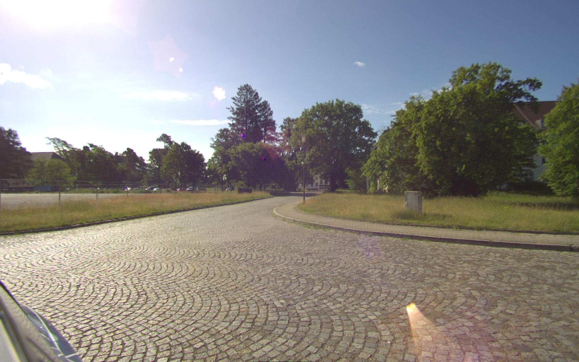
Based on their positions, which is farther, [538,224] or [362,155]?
[362,155]

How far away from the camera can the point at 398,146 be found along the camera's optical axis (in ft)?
106

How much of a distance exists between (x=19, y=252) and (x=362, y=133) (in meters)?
55.0

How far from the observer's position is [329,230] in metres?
12.1

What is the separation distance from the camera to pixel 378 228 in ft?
37.3

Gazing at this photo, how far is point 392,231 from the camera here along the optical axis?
34.6ft

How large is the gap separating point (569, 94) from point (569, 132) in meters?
3.68

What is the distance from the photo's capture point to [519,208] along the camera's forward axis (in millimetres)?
12663

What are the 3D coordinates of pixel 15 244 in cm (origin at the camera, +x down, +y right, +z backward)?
(191, -823, -918)

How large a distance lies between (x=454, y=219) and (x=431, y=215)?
32.9 inches

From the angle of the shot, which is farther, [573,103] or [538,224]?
[573,103]

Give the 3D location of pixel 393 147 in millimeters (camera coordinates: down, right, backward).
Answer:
(-3374, 11742, -32387)

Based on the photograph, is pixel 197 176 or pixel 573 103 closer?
pixel 573 103

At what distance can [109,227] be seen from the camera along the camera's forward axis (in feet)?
43.1

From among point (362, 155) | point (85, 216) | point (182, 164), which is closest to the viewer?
point (85, 216)

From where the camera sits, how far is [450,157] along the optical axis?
27.8m

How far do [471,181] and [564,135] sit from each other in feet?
50.9

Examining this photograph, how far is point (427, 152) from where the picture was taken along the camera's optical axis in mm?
23956

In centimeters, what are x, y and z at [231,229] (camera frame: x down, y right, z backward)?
(192, -216, -1209)

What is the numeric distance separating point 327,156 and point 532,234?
1714 inches

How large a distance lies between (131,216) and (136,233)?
272 inches

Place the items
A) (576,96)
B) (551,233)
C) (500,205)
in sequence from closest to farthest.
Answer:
(551,233)
(500,205)
(576,96)

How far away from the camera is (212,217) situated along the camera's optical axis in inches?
670
